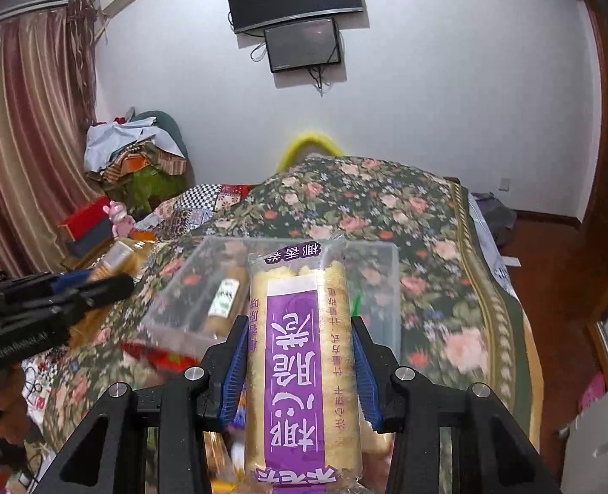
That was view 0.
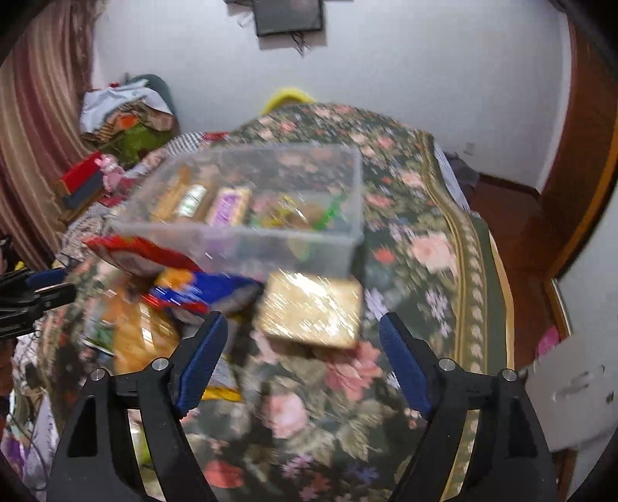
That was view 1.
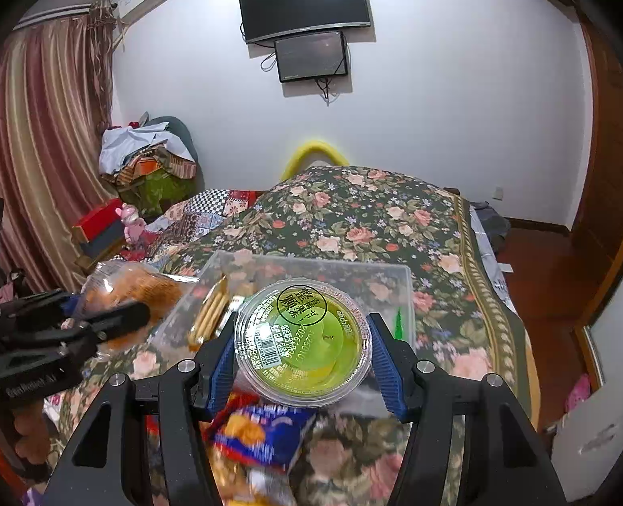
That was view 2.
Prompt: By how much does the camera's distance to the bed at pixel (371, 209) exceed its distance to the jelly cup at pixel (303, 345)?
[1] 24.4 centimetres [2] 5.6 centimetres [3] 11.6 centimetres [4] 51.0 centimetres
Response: 4

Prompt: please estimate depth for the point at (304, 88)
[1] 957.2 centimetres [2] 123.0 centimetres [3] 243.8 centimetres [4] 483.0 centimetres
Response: 2

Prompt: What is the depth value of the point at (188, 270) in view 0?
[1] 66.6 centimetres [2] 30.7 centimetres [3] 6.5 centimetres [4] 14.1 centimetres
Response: 2

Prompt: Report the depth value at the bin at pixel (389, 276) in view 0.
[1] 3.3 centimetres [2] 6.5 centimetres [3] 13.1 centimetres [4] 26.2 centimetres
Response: 4

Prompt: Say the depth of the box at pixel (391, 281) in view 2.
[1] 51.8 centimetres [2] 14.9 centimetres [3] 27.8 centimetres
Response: 3

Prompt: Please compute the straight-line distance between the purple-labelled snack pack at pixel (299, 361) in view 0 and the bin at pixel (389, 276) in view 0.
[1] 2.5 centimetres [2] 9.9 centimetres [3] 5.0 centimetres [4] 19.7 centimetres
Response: 4

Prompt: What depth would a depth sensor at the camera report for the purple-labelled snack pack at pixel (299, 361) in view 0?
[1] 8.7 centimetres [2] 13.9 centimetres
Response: 1

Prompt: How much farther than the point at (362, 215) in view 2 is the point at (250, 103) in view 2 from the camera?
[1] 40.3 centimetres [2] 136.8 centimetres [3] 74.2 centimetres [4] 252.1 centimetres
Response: 3

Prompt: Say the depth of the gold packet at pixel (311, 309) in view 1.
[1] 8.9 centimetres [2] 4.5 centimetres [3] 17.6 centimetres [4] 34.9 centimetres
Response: 3

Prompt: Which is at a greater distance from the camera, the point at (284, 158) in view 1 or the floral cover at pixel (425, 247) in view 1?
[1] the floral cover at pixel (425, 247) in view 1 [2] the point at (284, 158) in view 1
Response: 2

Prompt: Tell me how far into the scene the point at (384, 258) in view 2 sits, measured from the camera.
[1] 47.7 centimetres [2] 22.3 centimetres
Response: 1

